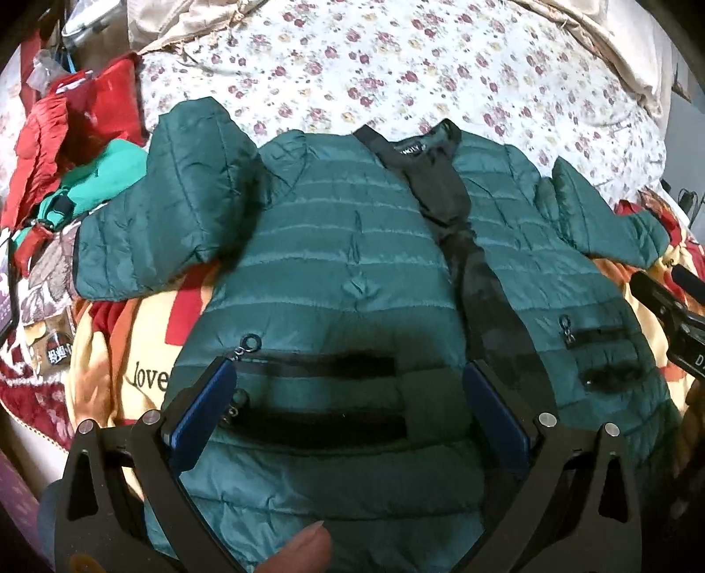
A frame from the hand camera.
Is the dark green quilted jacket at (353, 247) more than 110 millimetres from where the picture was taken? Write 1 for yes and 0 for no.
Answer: 1
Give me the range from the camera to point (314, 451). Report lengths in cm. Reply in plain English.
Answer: Point (314, 451) sits 13.3 centimetres from the camera.
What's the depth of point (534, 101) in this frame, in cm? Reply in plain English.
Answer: In this image, the depth of point (534, 101) is roughly 37.6 centimetres.
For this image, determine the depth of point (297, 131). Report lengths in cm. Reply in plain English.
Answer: The camera sees point (297, 131) at a depth of 35.6 centimetres.
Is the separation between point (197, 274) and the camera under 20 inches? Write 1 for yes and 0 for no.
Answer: 1
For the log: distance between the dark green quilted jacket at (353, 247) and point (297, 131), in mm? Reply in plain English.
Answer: The segment joining the dark green quilted jacket at (353, 247) and point (297, 131) has a length of 243 millimetres.
